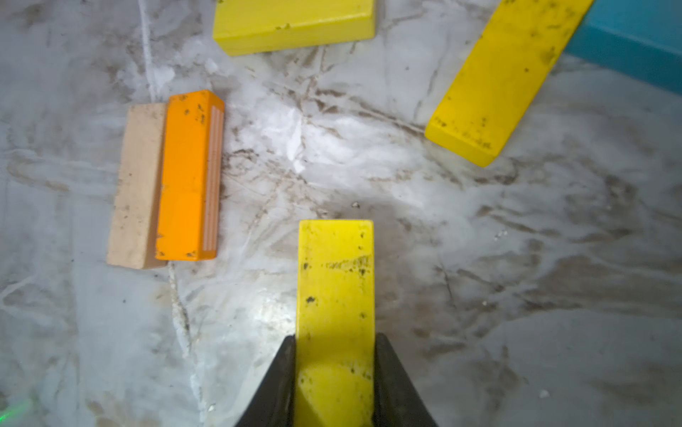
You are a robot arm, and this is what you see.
Relative to the gripper, where exactly is the bare wood block @ (139, 185): left/right, above/below, ahead/behind, in mm? Reply in plain English. Head 115 mm to the left, 39 mm up and 66 mm forward.
Would the gripper have to move left or right to meet the orange block @ (185, 177)? Reply in plain English. Confirmed: left.
Is the yellow block @ (335, 266) within a radius of 60 mm around the gripper fingertips? Write 1 for yes and 0 for no. 1
From the tips of the fingers, how far forward along the approach axis is the orange block @ (185, 177), in mm? Reply in plain English. 61 mm ahead.
